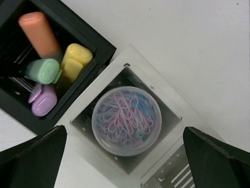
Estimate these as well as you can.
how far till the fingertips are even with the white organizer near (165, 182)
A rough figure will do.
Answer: 1 inch
